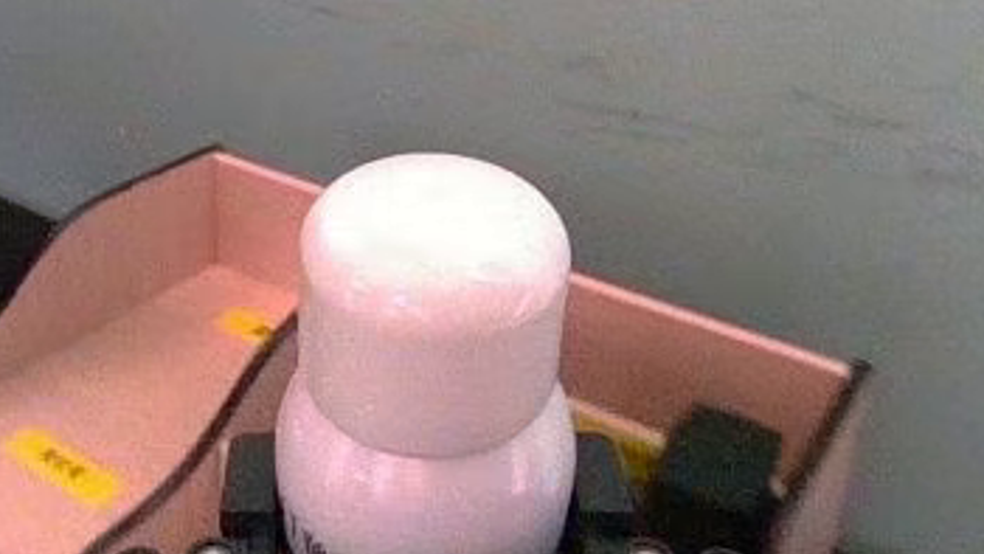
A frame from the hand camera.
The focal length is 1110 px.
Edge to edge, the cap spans 0.03 meters.
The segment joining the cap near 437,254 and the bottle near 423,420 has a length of 0.02 meters.
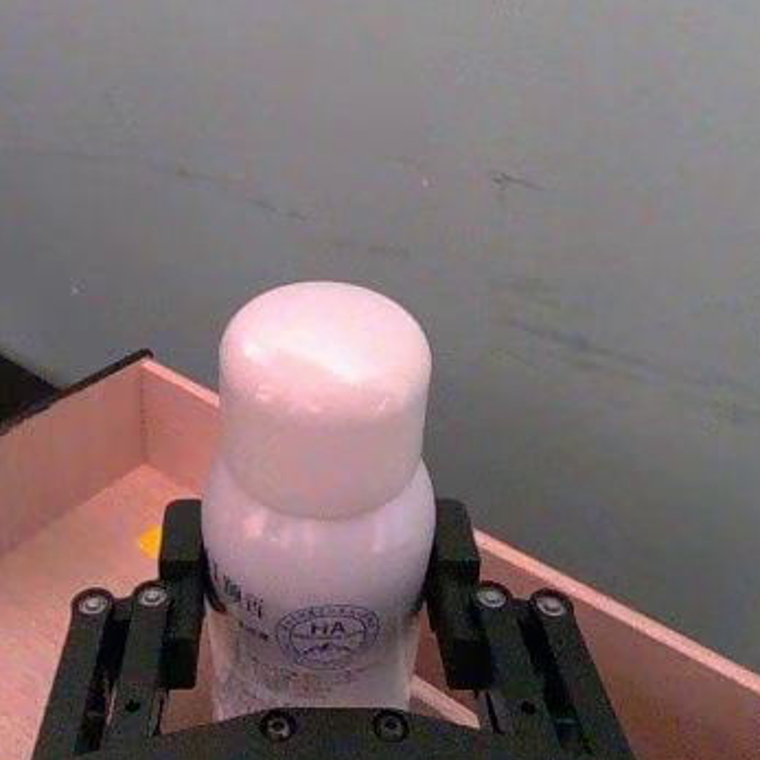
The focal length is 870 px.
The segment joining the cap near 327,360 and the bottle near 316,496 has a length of 0.02 meters.
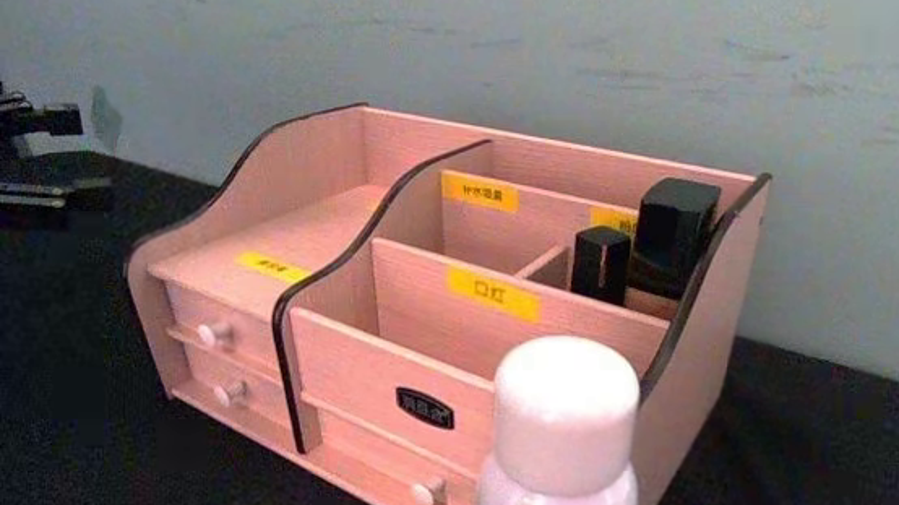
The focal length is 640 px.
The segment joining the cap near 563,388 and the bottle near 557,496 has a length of 0.03 meters.
